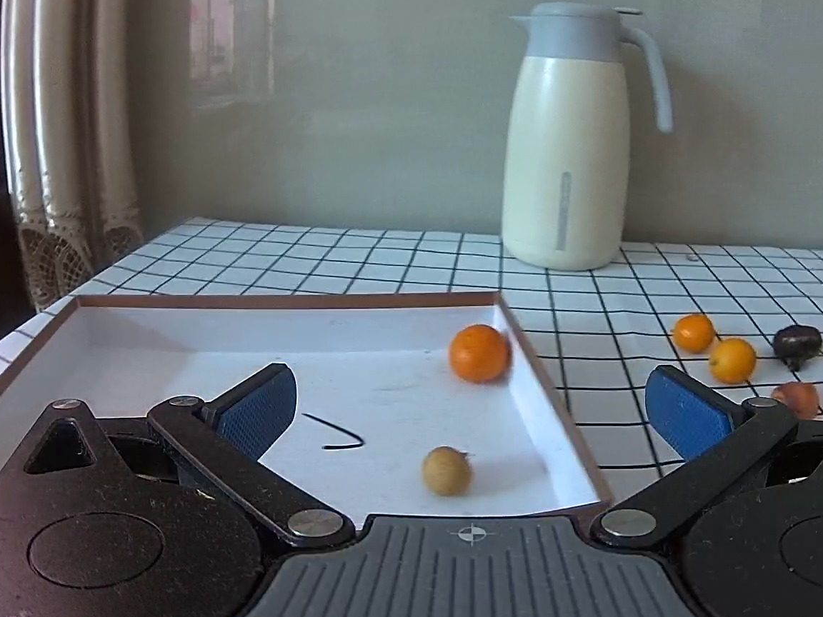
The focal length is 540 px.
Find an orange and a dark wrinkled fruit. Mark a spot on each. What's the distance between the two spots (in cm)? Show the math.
Orange: at (479, 351), depth ≈ 33.8 cm
Dark wrinkled fruit: at (800, 341), depth ≈ 35.6 cm
Offset across the image ≈ 25.2 cm
Depth offset = 35.6 - 33.8 = 1.8 cm
Total distance = √(offset across the image² + depth offset²) = √(25.2² + 1.8²) = 25.3 cm
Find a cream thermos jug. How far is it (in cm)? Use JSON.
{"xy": [566, 155], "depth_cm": 51.0}
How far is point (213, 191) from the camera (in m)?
0.682
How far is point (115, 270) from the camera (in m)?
0.488
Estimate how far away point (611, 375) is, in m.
0.368
